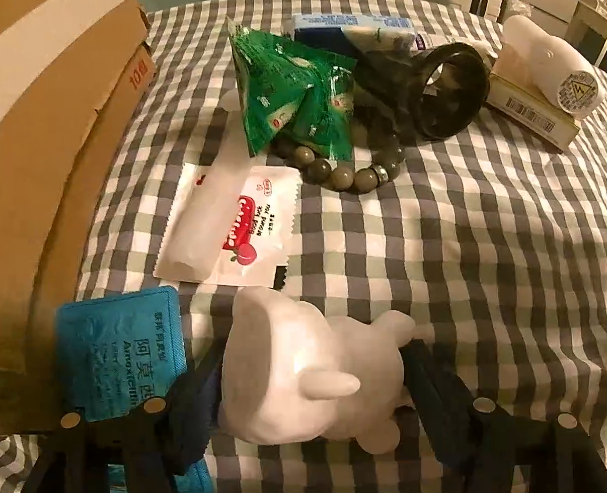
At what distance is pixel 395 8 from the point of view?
0.805 ft

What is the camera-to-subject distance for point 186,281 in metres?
0.128

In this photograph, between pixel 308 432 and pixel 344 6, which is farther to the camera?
pixel 344 6

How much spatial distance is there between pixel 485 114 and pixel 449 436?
0.640ft

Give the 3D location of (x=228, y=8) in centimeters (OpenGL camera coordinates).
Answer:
(-8.3, 25.5, -25.2)

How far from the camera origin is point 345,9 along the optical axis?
24.7 centimetres

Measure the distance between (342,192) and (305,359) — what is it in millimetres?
87

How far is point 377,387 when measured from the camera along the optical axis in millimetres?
85

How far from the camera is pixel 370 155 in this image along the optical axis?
14.7 cm

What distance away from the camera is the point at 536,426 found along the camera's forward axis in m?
0.051

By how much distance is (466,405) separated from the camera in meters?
0.062

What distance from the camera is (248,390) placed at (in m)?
0.076

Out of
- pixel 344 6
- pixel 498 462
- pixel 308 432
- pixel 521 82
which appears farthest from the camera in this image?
pixel 344 6

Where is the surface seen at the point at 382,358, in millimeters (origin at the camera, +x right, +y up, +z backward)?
(24, -34, -88)

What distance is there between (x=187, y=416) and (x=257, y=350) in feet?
0.087

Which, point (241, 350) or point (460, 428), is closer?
point (460, 428)

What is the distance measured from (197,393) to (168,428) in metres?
0.015

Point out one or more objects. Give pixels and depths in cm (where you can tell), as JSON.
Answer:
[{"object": "white candy sachet", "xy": [234, 227]}, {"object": "checked cloth", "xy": [481, 272]}, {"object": "open cardboard box", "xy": [28, 147]}, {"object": "black round holder", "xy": [451, 91], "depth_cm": 14.8}, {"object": "bead bracelet", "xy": [350, 171]}, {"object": "blue-and-white carton", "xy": [356, 28]}]
